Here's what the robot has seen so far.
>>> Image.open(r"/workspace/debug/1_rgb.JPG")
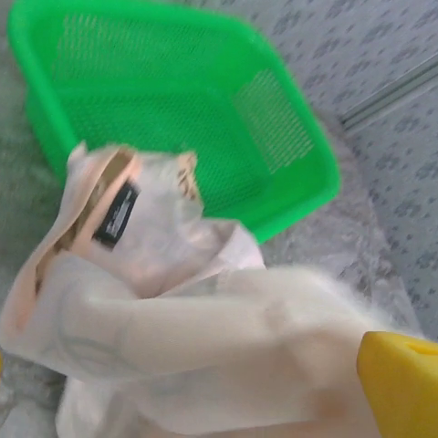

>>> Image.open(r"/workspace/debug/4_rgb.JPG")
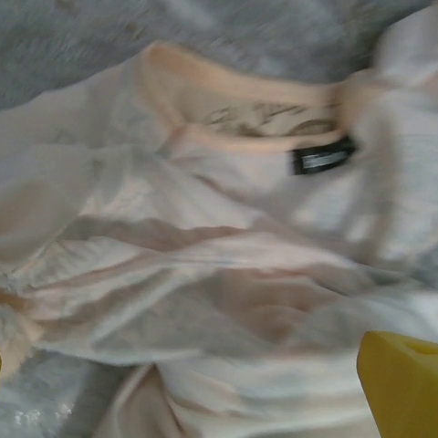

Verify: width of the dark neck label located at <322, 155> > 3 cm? Nope
